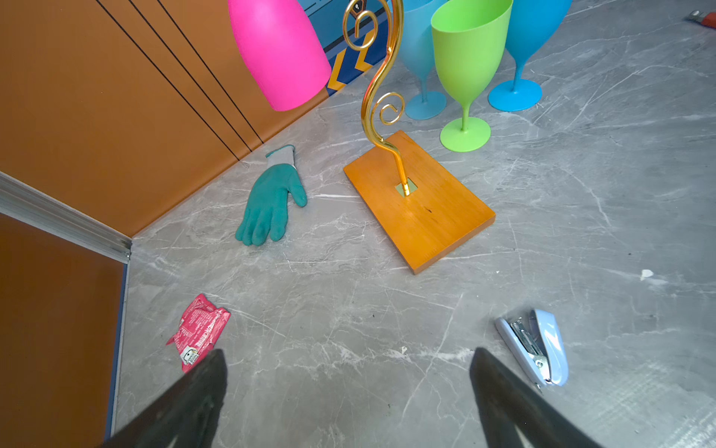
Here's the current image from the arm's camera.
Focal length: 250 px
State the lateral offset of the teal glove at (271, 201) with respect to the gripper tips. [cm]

Left: 13.6 centimeters

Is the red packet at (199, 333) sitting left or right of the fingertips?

Left

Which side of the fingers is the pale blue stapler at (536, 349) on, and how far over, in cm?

Right: 17.3 centimeters

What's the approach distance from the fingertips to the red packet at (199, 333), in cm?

~20.2 centimeters

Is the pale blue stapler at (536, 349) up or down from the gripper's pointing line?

Down

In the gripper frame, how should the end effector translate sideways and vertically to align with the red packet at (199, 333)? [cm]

Left: 21.7 centimeters, then down: 21.8 centimeters

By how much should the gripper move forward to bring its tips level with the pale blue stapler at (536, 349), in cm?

~9.2 centimeters

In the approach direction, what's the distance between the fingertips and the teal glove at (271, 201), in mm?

~362 millimeters

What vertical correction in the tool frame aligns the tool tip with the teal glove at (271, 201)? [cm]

Down: 8.9 centimeters

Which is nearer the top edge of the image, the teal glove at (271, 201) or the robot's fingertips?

The teal glove at (271, 201)

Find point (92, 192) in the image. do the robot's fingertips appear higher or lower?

Lower

